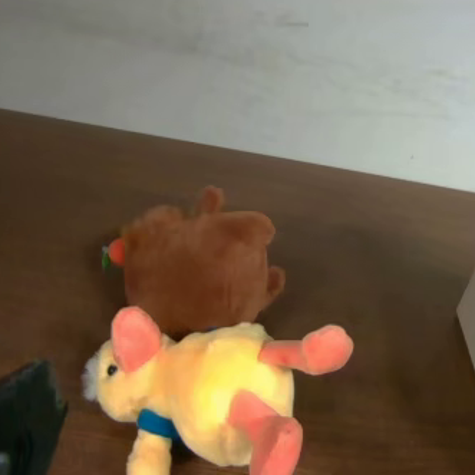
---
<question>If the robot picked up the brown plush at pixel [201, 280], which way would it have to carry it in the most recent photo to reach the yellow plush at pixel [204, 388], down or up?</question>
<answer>down</answer>
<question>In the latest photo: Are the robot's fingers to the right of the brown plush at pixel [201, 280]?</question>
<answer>Yes.</answer>
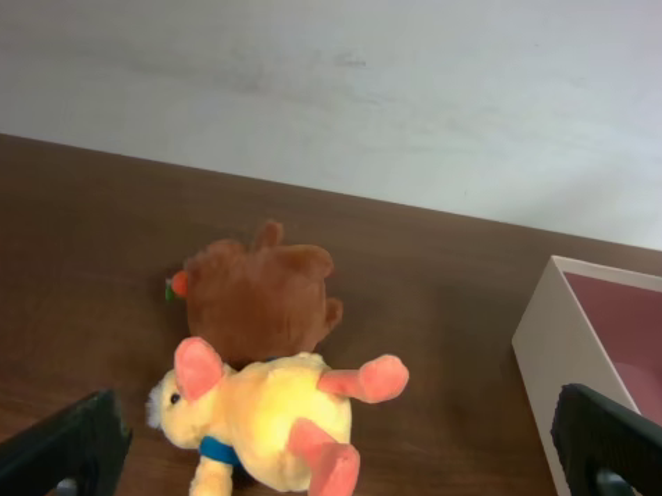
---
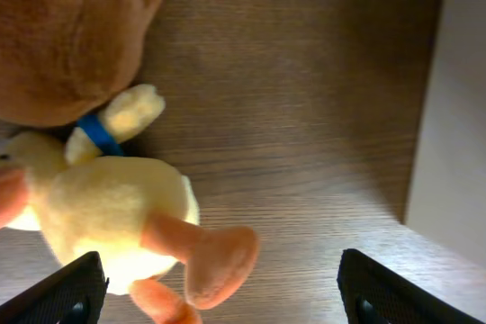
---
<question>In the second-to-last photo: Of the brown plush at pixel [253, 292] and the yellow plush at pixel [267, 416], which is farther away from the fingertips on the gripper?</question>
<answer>brown plush</answer>
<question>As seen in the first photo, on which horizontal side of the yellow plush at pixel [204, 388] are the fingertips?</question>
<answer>right</answer>
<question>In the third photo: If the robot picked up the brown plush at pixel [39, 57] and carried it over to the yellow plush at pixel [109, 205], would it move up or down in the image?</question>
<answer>down</answer>
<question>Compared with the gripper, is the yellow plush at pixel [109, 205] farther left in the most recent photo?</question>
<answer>Yes.</answer>
